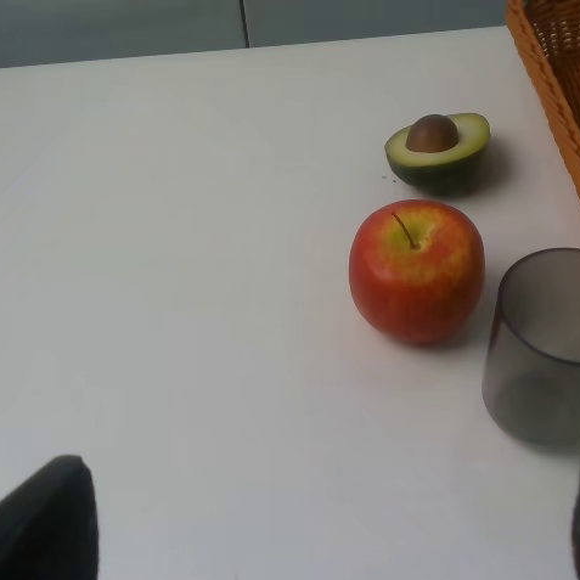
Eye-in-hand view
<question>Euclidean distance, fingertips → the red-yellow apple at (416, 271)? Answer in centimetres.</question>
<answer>Close to 28.4 centimetres.</answer>
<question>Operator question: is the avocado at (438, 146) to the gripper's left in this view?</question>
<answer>no</answer>
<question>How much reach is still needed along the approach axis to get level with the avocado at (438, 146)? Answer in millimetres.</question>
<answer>394 millimetres or so.</answer>
